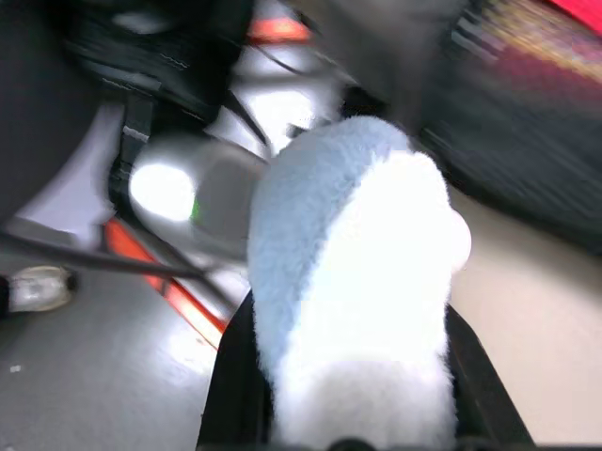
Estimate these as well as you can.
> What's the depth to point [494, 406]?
6.0 cm
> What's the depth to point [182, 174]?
22.5 cm
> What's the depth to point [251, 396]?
6.2 cm
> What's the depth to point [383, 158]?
6.5 cm
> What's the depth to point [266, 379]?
6.2 cm
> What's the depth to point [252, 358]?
6.5 cm
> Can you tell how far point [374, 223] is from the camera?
6.0 cm
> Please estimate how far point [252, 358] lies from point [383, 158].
4.2 cm
